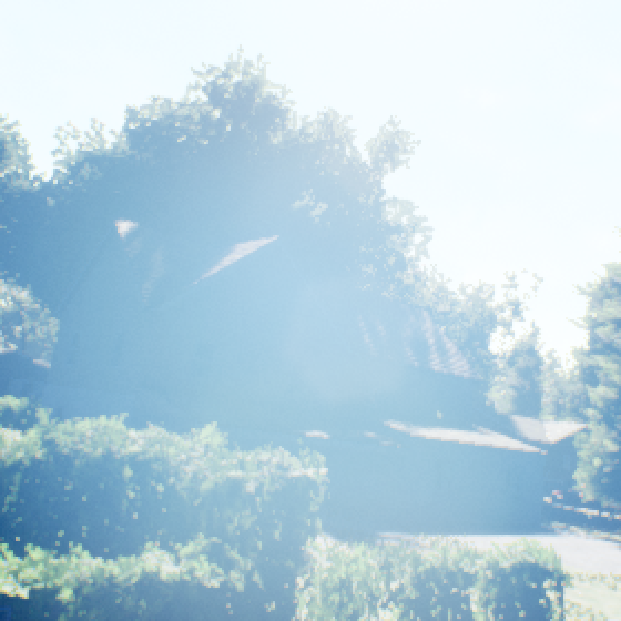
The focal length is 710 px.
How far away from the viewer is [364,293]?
4259 cm

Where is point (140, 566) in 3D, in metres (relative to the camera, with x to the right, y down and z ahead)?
(-1.75, 2.64, 8.00)

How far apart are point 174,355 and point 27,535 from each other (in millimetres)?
16212

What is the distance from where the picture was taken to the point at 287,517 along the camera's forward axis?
10.2 metres

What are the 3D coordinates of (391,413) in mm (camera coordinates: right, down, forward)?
(4114, 4924, 35563)

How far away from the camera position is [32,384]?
201 feet

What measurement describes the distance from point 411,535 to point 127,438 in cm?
1632

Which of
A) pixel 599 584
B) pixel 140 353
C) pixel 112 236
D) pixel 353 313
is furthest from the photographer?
pixel 353 313

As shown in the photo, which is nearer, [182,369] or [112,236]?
[182,369]

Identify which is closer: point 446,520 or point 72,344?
point 446,520

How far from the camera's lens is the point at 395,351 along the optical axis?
37.9 meters

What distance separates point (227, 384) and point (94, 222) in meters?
20.0

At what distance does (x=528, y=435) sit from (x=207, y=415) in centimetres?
4850

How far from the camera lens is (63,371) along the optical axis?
35346mm

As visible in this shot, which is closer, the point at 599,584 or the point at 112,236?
the point at 599,584

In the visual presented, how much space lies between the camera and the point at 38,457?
570 inches

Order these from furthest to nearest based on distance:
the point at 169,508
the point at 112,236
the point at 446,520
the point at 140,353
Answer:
the point at 112,236, the point at 446,520, the point at 140,353, the point at 169,508

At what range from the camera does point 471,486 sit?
3305cm

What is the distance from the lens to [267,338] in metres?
32.4

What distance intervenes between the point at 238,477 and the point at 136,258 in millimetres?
22579

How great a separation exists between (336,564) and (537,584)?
444 cm

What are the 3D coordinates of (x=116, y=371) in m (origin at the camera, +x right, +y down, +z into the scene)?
(-7.92, 2.36, 30.62)

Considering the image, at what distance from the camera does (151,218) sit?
42473mm
